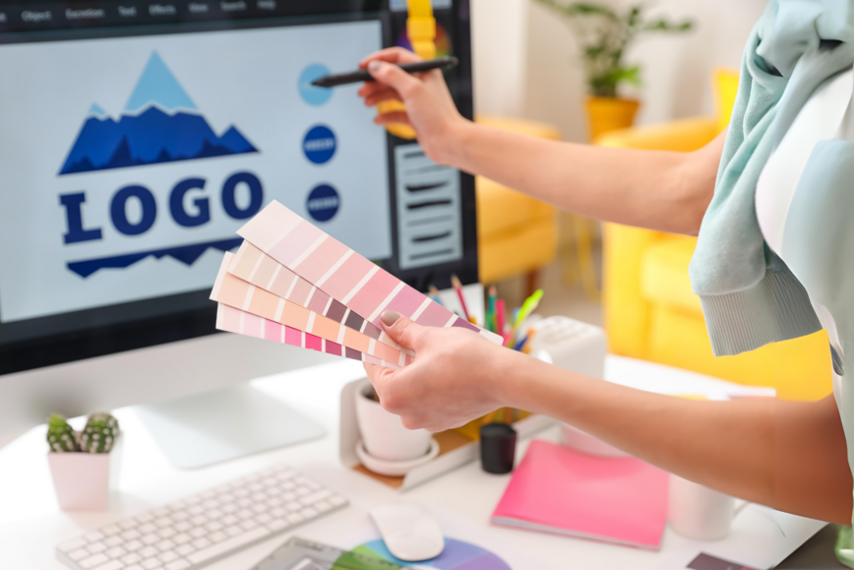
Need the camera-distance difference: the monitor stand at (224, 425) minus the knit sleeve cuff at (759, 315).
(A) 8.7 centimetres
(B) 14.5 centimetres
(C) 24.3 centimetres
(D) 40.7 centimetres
(D) 40.7 centimetres
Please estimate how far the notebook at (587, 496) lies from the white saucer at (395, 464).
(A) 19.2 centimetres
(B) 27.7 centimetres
(A) 19.2 centimetres
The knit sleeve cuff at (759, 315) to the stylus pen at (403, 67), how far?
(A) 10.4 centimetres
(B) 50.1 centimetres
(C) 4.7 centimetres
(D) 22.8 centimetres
(B) 50.1 centimetres
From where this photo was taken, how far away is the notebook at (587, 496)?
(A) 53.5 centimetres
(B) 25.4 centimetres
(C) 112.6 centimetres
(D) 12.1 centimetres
(C) 112.6 centimetres
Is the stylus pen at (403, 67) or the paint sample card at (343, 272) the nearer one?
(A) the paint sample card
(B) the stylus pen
(A) the paint sample card
